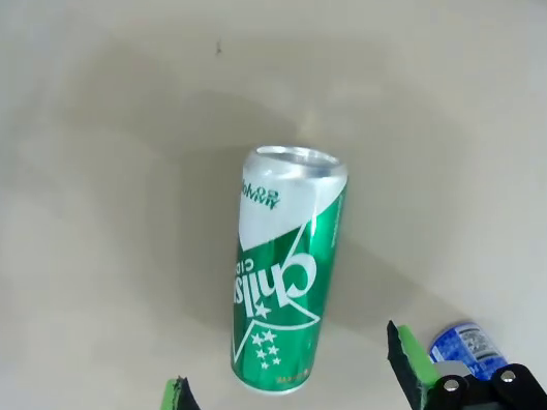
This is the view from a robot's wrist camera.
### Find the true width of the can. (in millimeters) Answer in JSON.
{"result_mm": 50}

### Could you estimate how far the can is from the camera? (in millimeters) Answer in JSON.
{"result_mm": 177}

